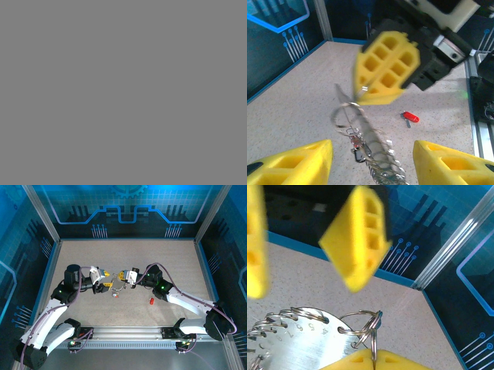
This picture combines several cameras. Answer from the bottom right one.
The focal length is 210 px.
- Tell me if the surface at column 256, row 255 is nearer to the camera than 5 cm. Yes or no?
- no
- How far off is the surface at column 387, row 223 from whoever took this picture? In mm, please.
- around 138 mm
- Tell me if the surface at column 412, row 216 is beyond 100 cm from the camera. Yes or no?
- no
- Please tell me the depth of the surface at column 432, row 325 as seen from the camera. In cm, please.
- around 68.3 cm
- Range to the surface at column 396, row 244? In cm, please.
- around 76.3 cm
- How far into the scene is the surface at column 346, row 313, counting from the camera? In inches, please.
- around 20.4 in
